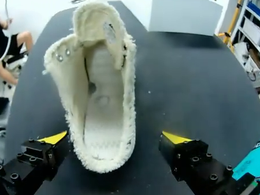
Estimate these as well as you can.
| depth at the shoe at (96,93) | 181 mm |
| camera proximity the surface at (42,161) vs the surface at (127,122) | The surface at (42,161) |
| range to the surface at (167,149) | 94 mm |
